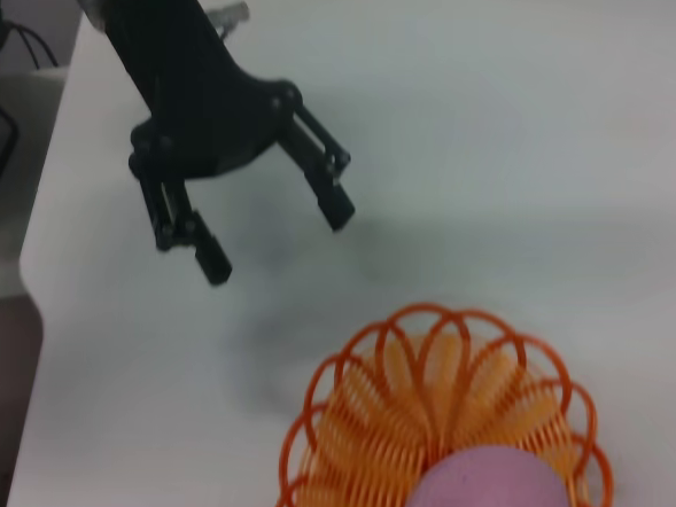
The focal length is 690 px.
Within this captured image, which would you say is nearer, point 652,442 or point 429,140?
point 652,442

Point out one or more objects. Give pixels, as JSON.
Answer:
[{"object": "peach", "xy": [487, 489]}]

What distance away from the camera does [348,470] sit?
0.303m

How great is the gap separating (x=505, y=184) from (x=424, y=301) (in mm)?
109

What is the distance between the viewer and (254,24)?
1.887 feet

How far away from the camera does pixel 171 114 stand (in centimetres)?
29.4

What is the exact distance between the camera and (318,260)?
40.4 centimetres

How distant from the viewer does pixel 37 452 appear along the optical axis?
0.330 m

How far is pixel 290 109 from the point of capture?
0.302 m

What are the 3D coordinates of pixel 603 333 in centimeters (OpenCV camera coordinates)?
(13.8, 4.2, 36.4)

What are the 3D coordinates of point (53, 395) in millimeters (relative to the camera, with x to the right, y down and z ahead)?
(-142, 71, 350)

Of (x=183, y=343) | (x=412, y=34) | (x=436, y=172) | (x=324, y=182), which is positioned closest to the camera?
(x=324, y=182)

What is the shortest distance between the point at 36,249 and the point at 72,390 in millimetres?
107

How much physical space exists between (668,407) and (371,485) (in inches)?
5.89

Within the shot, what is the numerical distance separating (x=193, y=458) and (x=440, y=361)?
0.406ft

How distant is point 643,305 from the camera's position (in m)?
0.375

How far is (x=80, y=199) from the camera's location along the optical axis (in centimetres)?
44.4

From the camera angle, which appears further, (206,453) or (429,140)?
(429,140)
